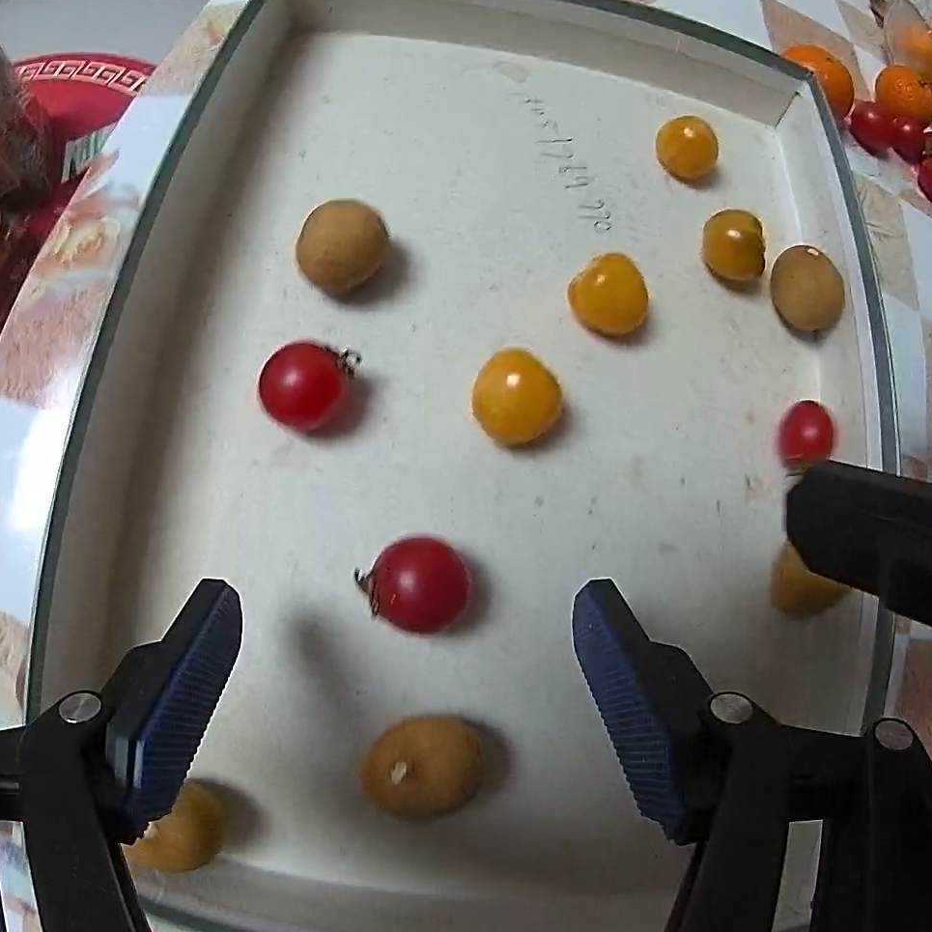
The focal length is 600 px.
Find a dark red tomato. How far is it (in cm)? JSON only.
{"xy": [419, 581], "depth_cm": 12.5}
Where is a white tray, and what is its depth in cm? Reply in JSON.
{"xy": [457, 101], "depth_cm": 18.3}
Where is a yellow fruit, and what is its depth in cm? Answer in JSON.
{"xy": [607, 297], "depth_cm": 14.7}
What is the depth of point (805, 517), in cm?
8.0
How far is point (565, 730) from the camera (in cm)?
13.6
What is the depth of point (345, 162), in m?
0.176
